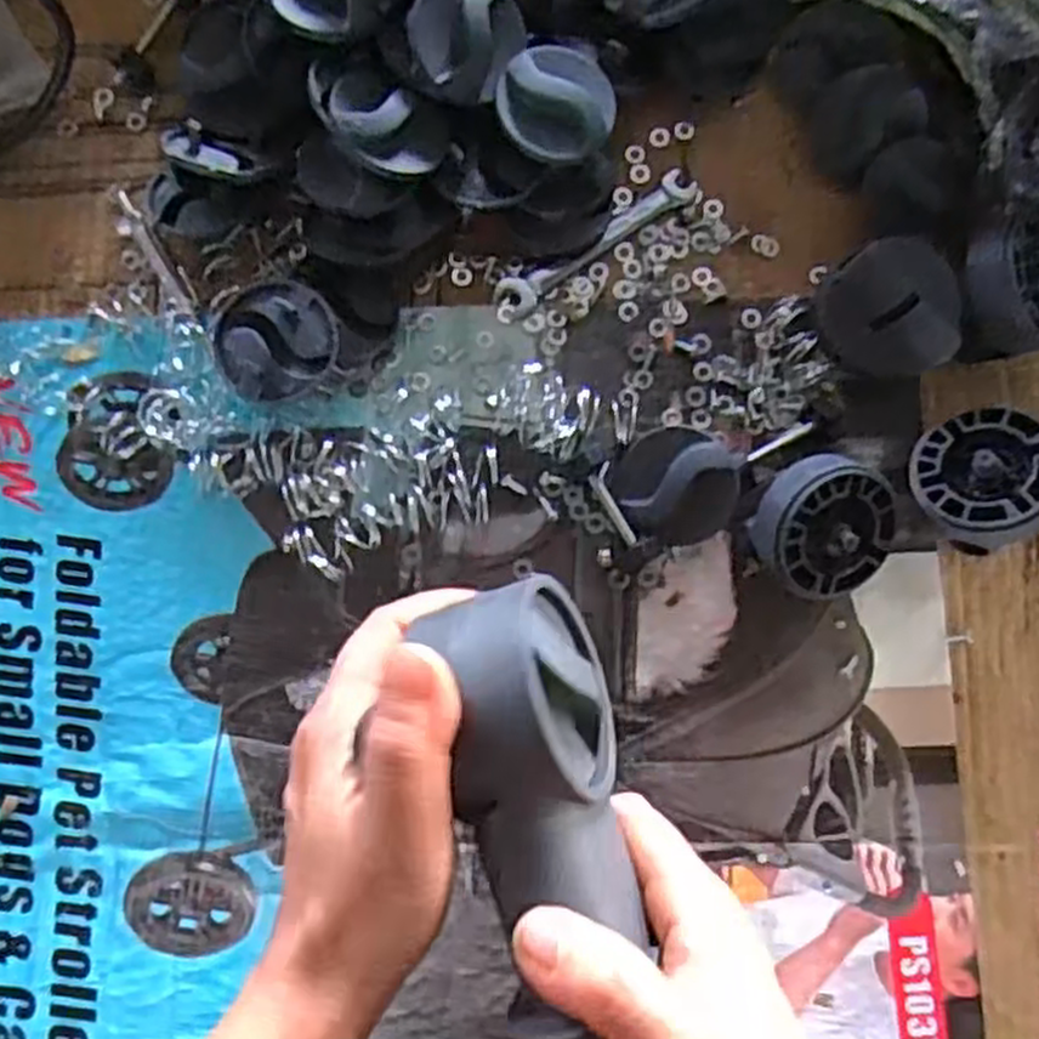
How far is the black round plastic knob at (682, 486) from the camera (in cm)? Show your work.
Opposite edges: (606, 485), (740, 485)
True span parallel to the image plane ≈ 6.4 cm
Apparent span = 740 - 606 = 134 px
Focal length ≈ 950 px
Depth = focal length · true span / apparent span = 950 · 6.4 / 134 = 45.4 cm
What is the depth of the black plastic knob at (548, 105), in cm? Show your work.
Opposite edges: (494, 105), (616, 105)
True span parallel to the image plane ≈ 5.8 cm
Apparent span = 616 - 494 = 122 px
Depth = focal length · true span / apparent span = 950 · 5.8 / 122 = 45.2 cm
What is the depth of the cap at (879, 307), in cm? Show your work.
Opposite edges: (814, 307), (963, 307)
True span parallel to the image plane ≈ 7.1 cm
Apparent span = 963 - 814 = 149 px
Depth = focal length · true span / apparent span = 950 · 7.1 / 149 = 45.3 cm
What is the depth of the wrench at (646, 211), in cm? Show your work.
Opposite edges: (496, 316), (692, 181)
True span parallel to the image plane ≈ 12.1 cm
Apparent span = √((692 - 496)² + (316 - 181)²) = 238 px
Depth = focal length · true span / apparent span = 950 · 12.1 / 238 = 48.3 cm
